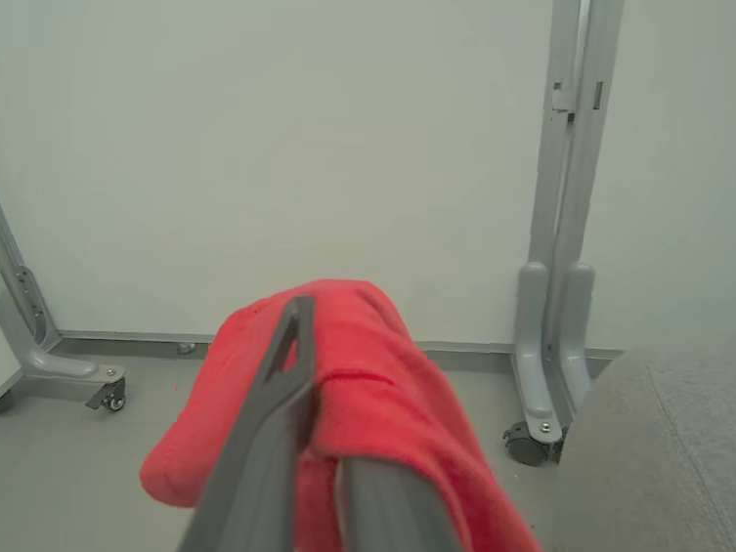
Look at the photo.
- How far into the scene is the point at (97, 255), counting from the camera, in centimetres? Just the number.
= 85.5
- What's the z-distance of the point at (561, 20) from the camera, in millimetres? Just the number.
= 632
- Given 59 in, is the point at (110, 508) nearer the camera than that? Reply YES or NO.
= YES
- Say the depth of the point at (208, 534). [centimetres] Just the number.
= 5.5
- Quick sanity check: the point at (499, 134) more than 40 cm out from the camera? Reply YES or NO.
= YES
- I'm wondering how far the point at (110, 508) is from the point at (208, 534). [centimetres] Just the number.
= 78.6
